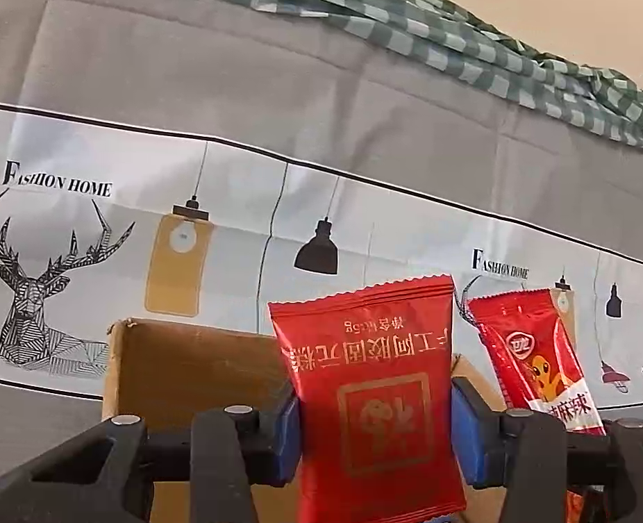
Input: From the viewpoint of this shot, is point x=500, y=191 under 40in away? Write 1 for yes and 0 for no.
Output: 1
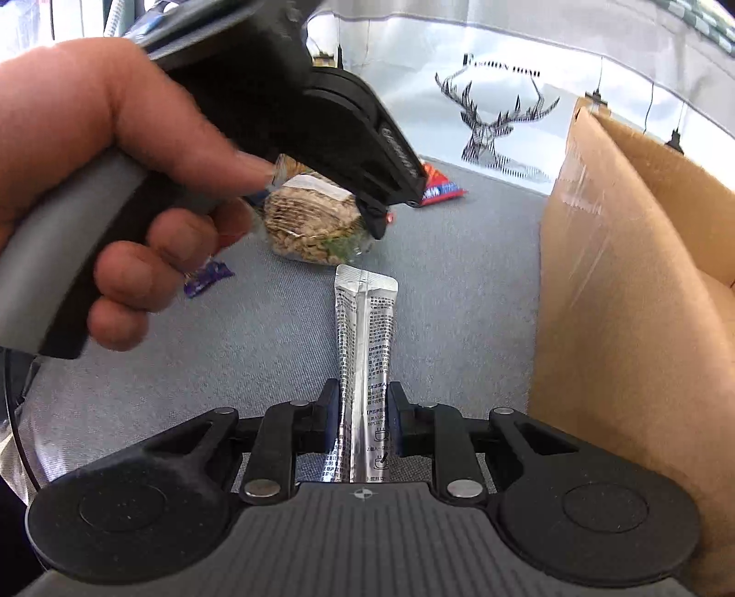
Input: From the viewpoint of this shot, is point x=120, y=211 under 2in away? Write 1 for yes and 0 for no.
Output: 0
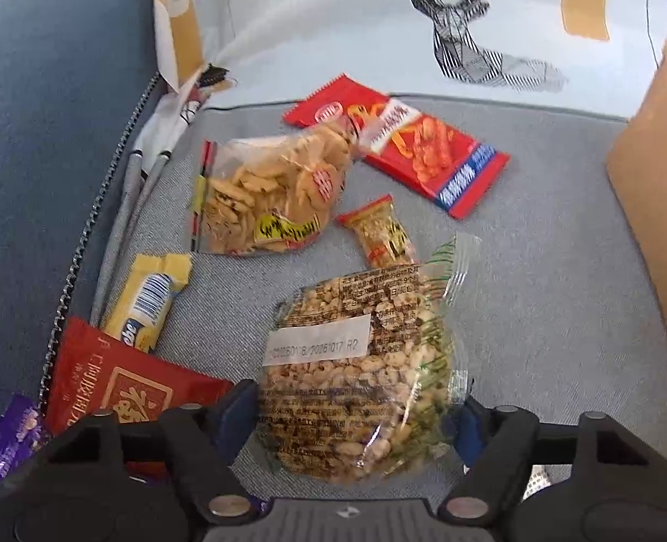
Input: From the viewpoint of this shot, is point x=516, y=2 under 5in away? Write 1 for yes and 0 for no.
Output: 0
